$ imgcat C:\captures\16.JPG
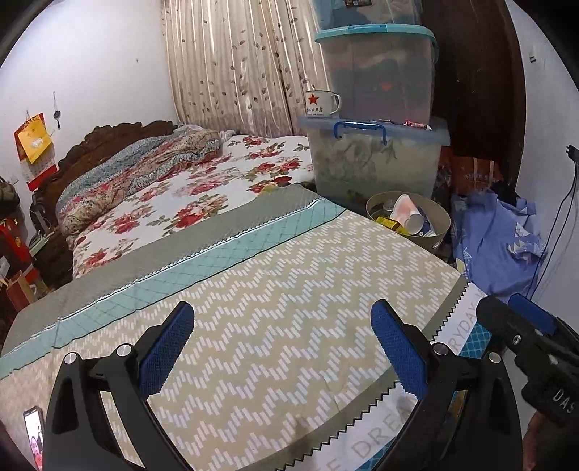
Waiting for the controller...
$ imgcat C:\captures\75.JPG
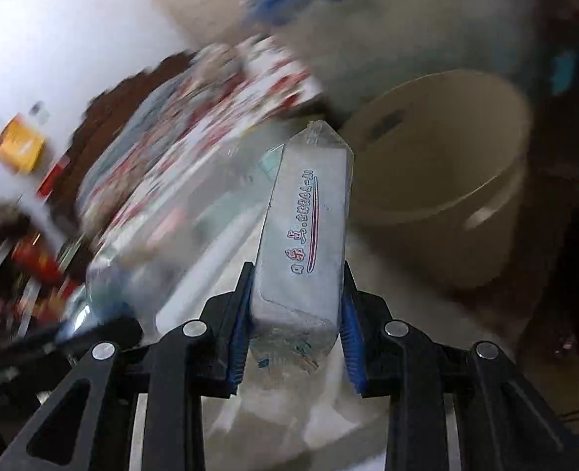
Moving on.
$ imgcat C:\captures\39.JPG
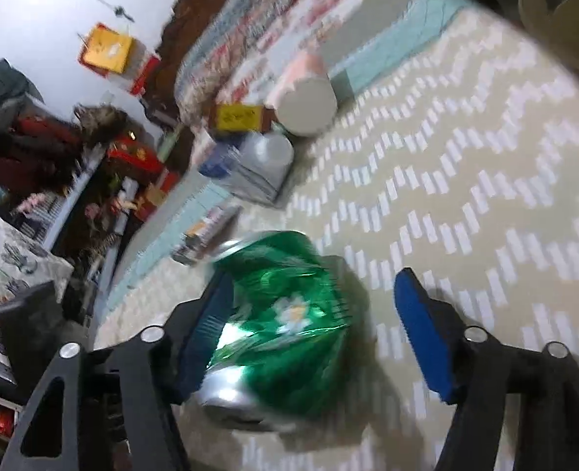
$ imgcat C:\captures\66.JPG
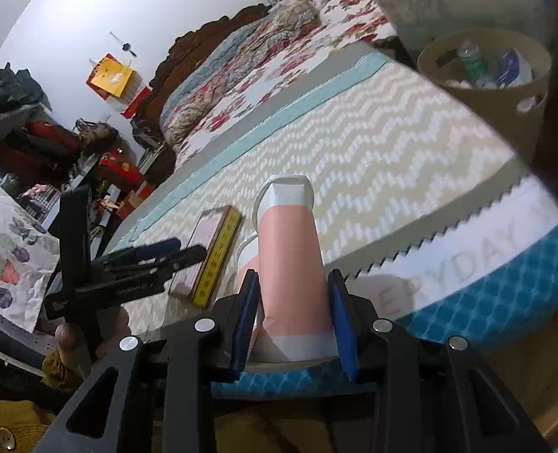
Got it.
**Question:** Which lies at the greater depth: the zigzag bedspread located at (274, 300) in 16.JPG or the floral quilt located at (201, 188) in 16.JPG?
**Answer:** The floral quilt

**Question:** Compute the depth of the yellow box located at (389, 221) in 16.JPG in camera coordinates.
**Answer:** 43.1 cm

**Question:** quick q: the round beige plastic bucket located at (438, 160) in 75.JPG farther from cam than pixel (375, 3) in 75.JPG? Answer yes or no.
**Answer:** Yes

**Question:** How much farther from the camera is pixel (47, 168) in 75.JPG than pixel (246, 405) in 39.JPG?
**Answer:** 171.8 cm

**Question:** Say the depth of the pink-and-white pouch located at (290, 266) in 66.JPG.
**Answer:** 10.5 cm

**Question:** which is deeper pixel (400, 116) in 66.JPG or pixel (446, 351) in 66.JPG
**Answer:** Pixel (400, 116) in 66.JPG

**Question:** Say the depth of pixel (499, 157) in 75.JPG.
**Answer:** 27.9 cm

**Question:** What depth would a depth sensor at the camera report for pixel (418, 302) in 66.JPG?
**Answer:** 13.5 cm

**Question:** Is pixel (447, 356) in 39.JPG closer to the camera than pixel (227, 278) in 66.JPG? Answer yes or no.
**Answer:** Yes

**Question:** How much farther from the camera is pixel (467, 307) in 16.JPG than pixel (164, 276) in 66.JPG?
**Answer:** 2.9 cm

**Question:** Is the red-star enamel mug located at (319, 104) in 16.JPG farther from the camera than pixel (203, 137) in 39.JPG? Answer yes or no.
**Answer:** No

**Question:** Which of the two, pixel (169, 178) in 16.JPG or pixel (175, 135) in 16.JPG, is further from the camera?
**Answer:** Pixel (175, 135) in 16.JPG

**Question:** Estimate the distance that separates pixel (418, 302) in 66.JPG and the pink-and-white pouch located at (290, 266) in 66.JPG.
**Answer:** 9.1 cm

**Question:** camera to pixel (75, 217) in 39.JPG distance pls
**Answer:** 154.4 cm

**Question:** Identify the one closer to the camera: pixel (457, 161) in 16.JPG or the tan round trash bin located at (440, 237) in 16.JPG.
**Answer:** The tan round trash bin located at (440, 237) in 16.JPG

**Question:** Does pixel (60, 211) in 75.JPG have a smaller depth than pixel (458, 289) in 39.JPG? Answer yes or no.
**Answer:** No

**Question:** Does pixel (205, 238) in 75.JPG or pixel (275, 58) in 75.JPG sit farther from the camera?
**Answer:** Pixel (275, 58) in 75.JPG

